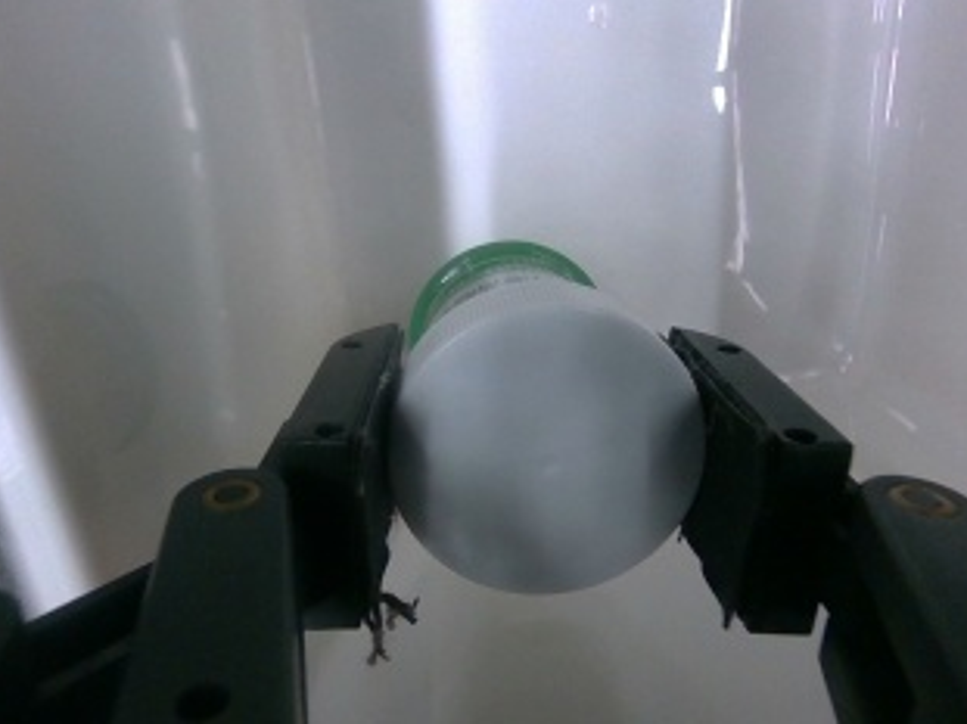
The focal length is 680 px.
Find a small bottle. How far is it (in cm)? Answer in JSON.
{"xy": [545, 436], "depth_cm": 8.6}
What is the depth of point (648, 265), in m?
0.188
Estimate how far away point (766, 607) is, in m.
0.080
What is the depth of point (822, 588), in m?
0.078
